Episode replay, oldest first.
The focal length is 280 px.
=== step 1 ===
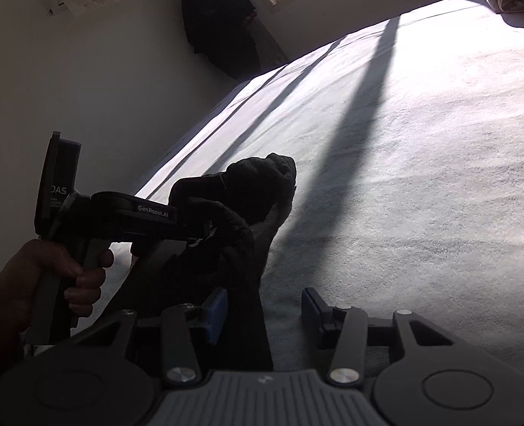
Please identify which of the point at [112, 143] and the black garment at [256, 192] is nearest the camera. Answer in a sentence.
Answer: The point at [112, 143] and the black garment at [256, 192] differ in depth, and the closer of them is the black garment at [256, 192].
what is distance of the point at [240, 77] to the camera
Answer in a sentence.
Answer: The point at [240, 77] appears at a camera distance of 7.2 ft.
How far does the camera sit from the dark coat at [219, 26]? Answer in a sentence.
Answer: The depth at the dark coat at [219, 26] is 6.3 ft.
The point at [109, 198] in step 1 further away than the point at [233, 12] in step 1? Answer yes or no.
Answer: no
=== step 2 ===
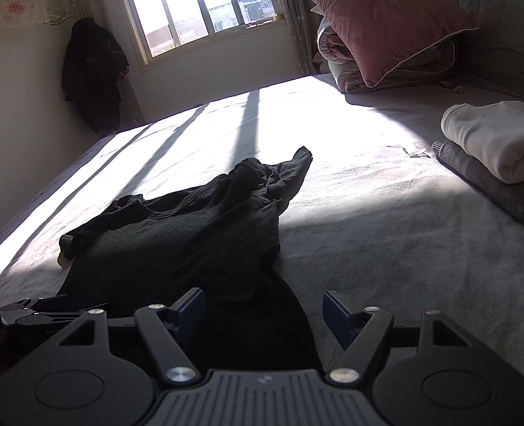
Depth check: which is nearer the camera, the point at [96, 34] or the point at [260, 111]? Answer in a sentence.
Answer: Of the point at [96, 34] and the point at [260, 111], the camera is closer to the point at [260, 111].
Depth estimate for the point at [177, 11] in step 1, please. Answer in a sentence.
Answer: The point at [177, 11] in step 1 has a depth from the camera of 6.5 ft.
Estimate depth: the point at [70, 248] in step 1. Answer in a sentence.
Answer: Looking through the camera, the point at [70, 248] in step 1 is about 0.7 ft away.
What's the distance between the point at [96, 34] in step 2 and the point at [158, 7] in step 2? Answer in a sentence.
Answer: The distance of the point at [96, 34] in step 2 from the point at [158, 7] in step 2 is about 2.1 ft.
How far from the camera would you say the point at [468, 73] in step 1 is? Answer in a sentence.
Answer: The point at [468, 73] in step 1 sits 0.8 ft from the camera.
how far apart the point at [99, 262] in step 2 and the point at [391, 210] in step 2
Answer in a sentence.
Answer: The distance separating the point at [99, 262] in step 2 and the point at [391, 210] in step 2 is roughly 1.3 ft.
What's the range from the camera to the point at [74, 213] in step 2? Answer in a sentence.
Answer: The depth of the point at [74, 213] in step 2 is 2.0 ft.
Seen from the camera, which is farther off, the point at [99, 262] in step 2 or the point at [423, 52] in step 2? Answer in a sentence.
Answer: In terms of distance to the camera, between the point at [99, 262] in step 2 and the point at [423, 52] in step 2 the larger belongs to the point at [423, 52] in step 2.
